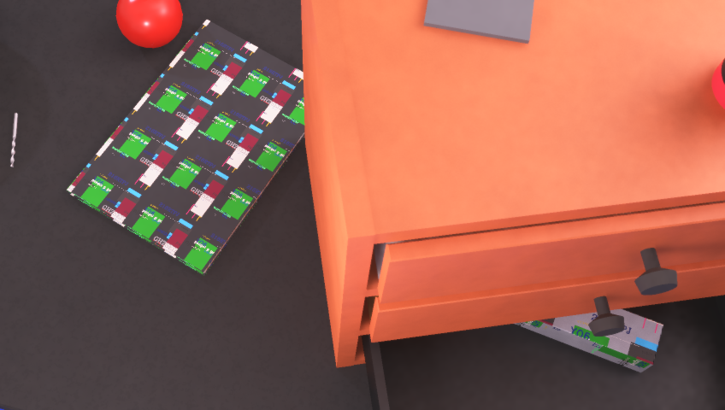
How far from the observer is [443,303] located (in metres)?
0.648

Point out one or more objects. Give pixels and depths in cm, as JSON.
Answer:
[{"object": "book", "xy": [198, 147], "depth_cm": 91.8}]

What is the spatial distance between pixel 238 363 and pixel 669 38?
486 mm

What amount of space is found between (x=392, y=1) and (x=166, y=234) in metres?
0.393

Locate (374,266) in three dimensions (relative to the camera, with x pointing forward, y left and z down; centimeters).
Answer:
(63.7, -0.8, 4.5)

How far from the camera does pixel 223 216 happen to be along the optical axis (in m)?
0.889

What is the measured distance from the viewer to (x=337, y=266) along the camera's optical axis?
2.151 ft

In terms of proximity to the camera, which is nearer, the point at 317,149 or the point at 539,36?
the point at 539,36

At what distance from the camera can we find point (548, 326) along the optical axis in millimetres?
822

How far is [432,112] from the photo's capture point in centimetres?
56.2

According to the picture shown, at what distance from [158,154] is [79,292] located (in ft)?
0.527

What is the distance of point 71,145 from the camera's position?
92.4 centimetres

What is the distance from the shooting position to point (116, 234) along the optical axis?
2.914 ft

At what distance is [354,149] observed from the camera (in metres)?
0.549

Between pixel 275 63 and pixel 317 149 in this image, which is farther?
pixel 275 63

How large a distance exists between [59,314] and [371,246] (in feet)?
1.431

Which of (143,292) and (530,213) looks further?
(143,292)

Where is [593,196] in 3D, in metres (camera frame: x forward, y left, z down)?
(0.545, -0.142, -0.006)
